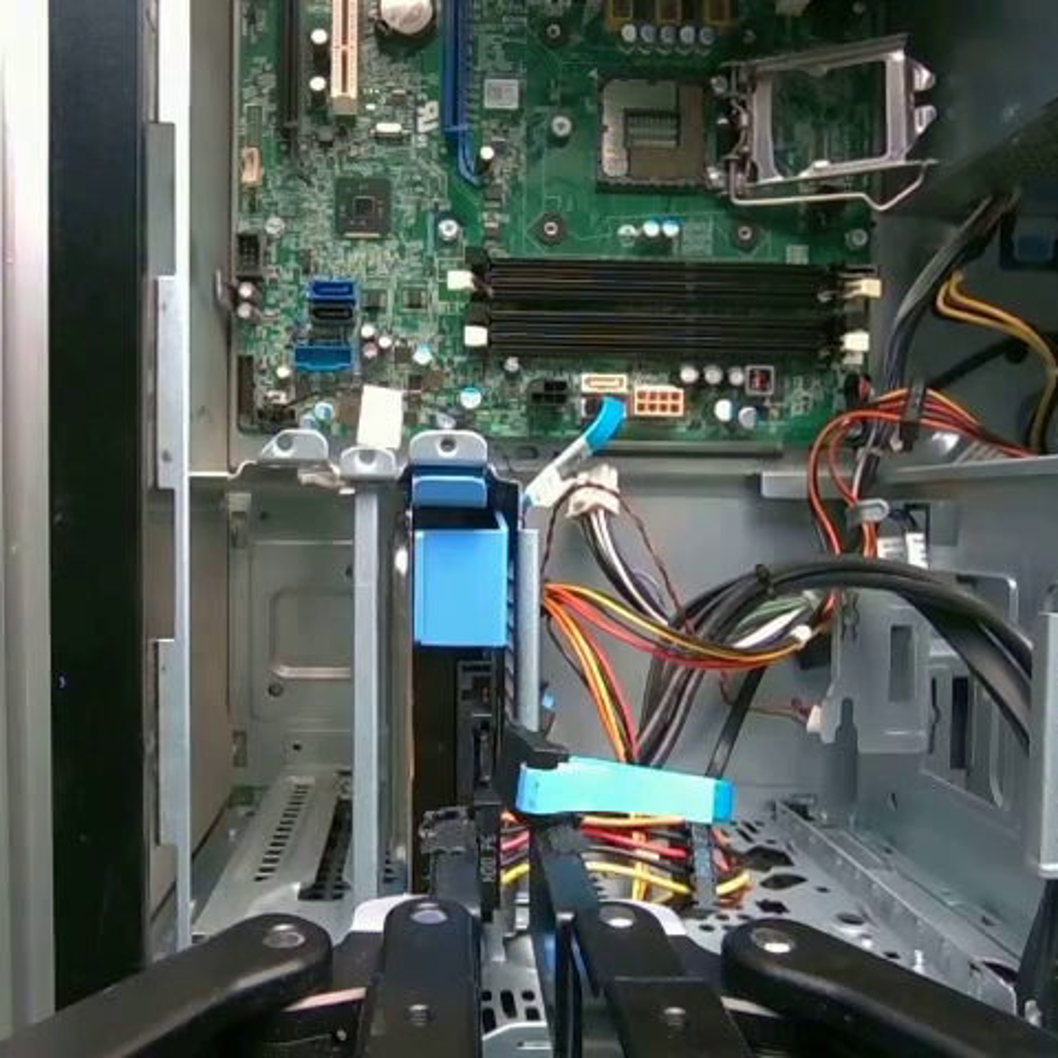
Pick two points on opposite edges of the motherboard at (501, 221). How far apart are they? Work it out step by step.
True size ≈ 24.5 cm
Edge pixels: (236, 221), (871, 221)
Size in the image = 871 − 236 = 635 px
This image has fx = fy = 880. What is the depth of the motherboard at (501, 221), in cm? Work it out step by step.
Distance from the camera = focal length × true size / size in the image = 880 × 24.5 / 635 = 34.0 cm
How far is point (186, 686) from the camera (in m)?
0.186
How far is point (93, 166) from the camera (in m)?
0.174
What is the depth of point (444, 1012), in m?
0.090
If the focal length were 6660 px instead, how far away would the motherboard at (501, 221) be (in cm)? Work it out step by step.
Distance from the camera = focal length × true size / size in the image = 6660 × 24.5 / 635 = 257.0 cm
